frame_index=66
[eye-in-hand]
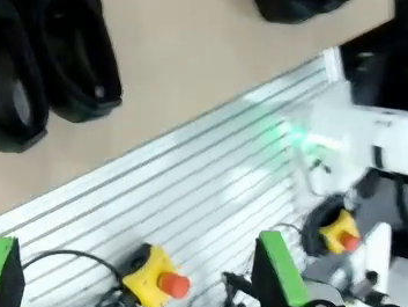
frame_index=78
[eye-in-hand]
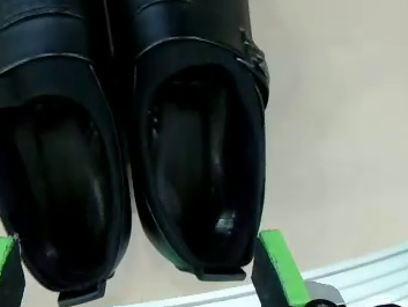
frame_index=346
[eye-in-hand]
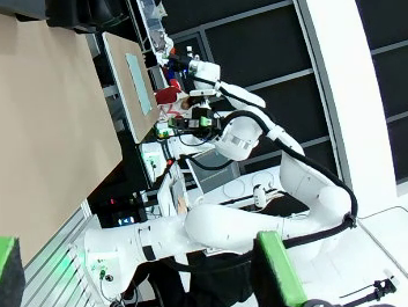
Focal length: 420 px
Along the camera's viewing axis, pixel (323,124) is 485 cm out.
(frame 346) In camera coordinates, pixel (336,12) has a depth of 425 cm.
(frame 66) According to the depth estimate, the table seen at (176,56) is 50 cm from the camera.
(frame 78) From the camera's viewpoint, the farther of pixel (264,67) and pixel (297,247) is pixel (297,247).
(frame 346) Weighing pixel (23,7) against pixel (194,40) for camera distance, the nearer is pixel (23,7).
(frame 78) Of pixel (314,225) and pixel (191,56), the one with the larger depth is pixel (314,225).
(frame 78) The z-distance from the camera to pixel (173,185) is 20 cm.
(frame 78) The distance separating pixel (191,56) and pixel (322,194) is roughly 19 cm.
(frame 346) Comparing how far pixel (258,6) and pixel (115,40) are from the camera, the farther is pixel (258,6).
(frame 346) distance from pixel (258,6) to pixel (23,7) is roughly 431 cm
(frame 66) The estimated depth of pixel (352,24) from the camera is 74 cm.
